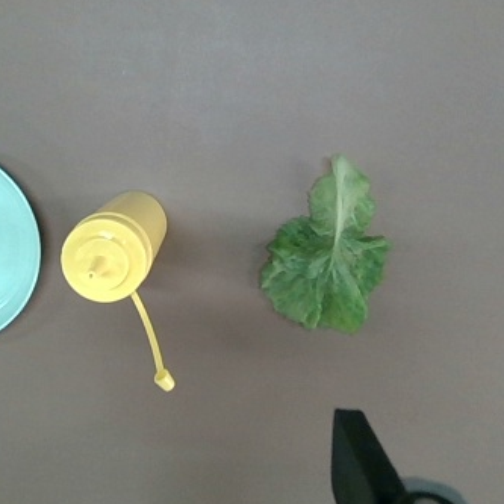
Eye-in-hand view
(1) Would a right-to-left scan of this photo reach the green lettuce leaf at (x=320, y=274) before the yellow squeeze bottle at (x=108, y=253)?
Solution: yes
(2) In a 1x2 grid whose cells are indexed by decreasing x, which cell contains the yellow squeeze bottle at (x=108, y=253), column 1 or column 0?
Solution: column 1
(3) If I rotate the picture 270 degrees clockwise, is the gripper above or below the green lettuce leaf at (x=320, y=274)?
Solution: below
